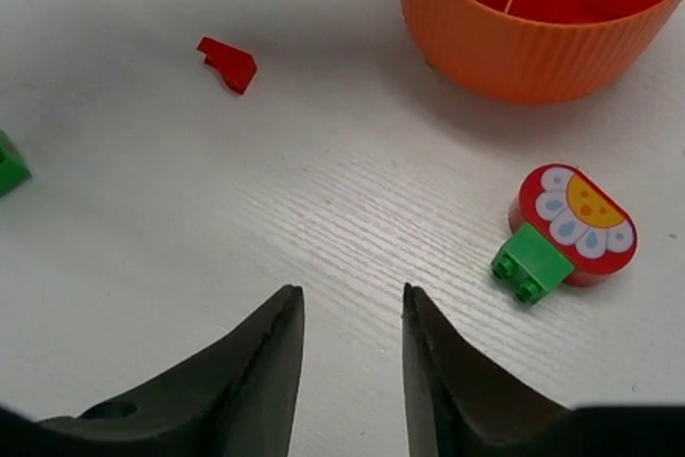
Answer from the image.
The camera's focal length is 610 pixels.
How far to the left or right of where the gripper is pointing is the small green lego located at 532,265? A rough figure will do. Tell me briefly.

Something like 8 centimeters right.

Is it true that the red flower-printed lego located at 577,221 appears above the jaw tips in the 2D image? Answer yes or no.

Yes.

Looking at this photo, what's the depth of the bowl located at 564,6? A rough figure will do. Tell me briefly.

I'd estimate 32 centimeters.

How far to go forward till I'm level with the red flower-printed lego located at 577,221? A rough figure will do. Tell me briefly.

Roughly 11 centimeters ahead of the tips.

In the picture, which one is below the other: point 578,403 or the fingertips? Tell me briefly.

Point 578,403 appears below the fingertips in the picture.

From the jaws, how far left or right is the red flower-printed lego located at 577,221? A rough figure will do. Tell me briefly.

Looks like 10 centimeters right.

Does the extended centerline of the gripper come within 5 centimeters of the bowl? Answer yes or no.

No.

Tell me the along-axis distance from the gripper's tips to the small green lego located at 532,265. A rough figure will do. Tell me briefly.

Approx. 9 centimeters.

